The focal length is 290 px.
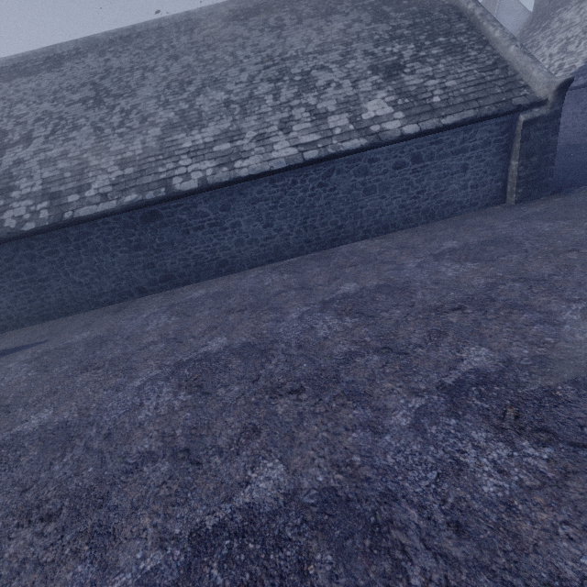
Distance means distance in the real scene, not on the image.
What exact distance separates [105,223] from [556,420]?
10.8m

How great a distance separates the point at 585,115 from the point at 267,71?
57.4 feet

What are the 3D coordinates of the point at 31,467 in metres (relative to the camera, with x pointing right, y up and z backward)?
(-3.83, -2.54, -4.29)

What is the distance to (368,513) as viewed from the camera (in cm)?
281

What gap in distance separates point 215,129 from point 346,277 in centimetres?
640

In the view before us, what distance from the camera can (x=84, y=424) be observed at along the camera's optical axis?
4.86 meters

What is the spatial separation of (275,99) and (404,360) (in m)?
9.29

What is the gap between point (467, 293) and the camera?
5.72m

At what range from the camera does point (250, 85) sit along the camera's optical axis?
9953mm

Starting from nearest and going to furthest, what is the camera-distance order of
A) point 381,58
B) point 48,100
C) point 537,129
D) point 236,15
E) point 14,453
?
point 14,453 → point 537,129 → point 381,58 → point 48,100 → point 236,15

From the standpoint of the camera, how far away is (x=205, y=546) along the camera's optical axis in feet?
9.43

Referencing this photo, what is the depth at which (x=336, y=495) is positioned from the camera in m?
3.01

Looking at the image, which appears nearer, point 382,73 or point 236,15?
point 382,73

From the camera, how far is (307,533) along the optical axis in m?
2.78

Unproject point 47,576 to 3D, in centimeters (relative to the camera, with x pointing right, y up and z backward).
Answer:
(-248, -285, -295)

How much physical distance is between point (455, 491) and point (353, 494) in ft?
3.17

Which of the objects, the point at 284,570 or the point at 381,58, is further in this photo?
the point at 381,58

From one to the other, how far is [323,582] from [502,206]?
11312 mm

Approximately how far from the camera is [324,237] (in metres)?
9.80

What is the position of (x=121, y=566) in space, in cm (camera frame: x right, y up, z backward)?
(-169, -268, -288)

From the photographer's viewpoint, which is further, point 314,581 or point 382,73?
point 382,73

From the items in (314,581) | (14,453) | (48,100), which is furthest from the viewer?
(48,100)

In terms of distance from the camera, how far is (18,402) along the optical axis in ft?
19.4
